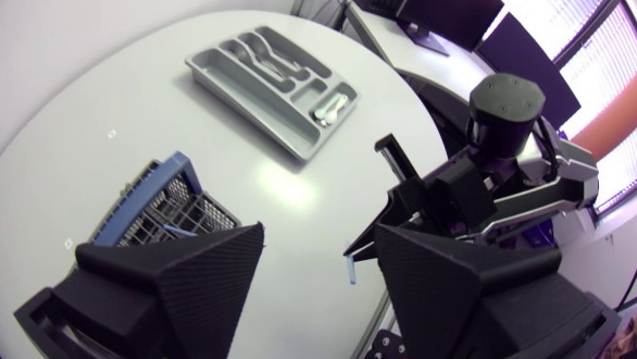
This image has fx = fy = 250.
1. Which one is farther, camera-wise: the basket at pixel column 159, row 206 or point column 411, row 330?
the basket at pixel column 159, row 206
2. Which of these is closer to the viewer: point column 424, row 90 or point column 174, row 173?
point column 174, row 173
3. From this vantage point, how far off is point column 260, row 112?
0.511 m
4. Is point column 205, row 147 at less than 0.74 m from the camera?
yep
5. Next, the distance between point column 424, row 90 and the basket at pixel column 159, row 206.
2.206 m
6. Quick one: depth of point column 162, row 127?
0.410 m
